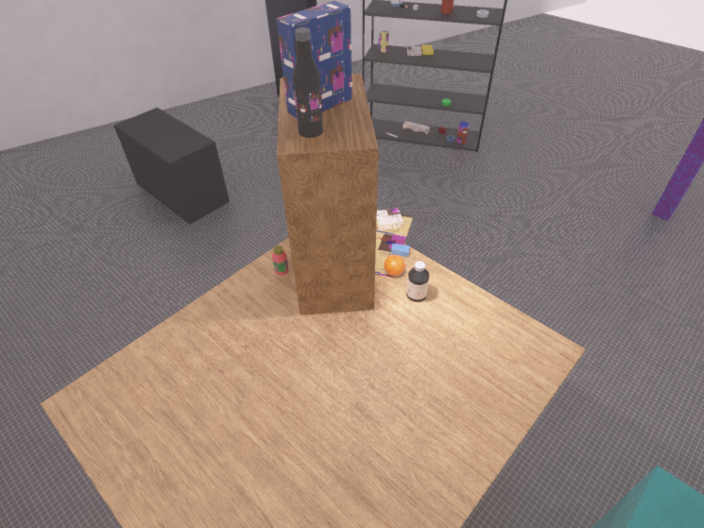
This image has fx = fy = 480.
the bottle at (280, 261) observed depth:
1.56 m
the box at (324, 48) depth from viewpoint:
1.11 m
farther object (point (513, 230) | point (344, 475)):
point (513, 230)
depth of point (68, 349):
2.18 m
